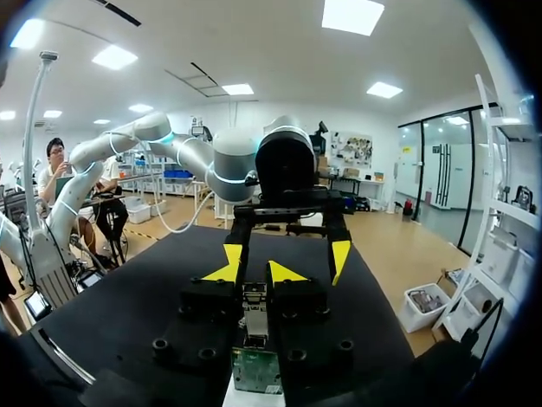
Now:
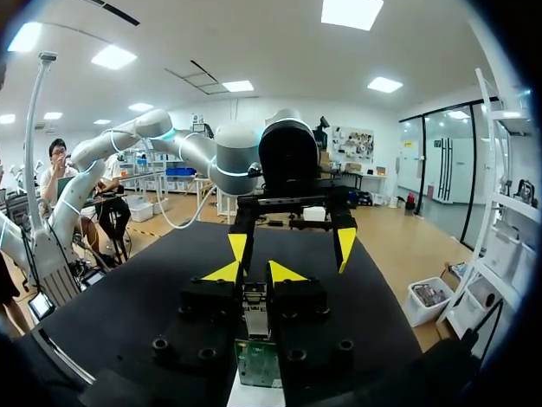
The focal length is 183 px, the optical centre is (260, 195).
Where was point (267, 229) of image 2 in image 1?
[264, 235]
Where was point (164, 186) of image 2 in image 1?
[162, 188]
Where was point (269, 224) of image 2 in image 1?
[266, 229]
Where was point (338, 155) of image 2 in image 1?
[336, 160]
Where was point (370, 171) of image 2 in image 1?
[368, 177]
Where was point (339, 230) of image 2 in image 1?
[334, 243]
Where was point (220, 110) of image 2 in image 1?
[219, 113]
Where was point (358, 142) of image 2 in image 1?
[356, 147]
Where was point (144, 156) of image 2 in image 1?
[142, 157]
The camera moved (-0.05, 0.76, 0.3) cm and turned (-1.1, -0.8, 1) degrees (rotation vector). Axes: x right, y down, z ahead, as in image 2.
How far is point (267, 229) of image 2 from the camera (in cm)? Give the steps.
Match in image 1: (264, 235)
Lens distortion: small
Corrected for the turn = (264, 235) rotated by (1.1, 0.8, -1) degrees = (267, 231)
Parallax in y = 231 - 229 = 2 px, too small to triangulate
Depth by eye ≈ 66.2 cm
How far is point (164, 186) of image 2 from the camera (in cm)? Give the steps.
Match in image 1: (162, 188)
Lens distortion: too large to triangulate
Depth by eye ≈ 398.4 cm
